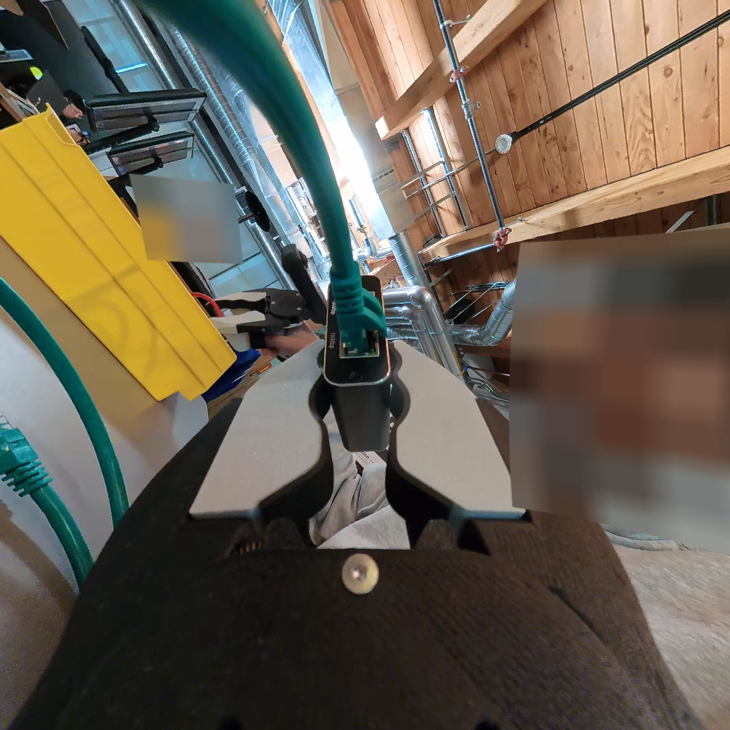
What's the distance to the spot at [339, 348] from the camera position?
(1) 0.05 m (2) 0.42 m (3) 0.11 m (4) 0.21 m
(3)

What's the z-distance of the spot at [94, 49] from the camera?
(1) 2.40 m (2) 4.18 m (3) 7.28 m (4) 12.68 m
(2)

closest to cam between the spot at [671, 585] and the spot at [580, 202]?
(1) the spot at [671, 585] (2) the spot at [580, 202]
(1)

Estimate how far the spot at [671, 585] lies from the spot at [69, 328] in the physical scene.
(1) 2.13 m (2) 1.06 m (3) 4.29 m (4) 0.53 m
(4)

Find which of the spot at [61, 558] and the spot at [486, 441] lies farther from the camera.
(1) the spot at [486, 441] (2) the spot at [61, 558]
(2)

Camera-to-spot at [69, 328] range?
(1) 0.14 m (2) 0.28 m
(2)

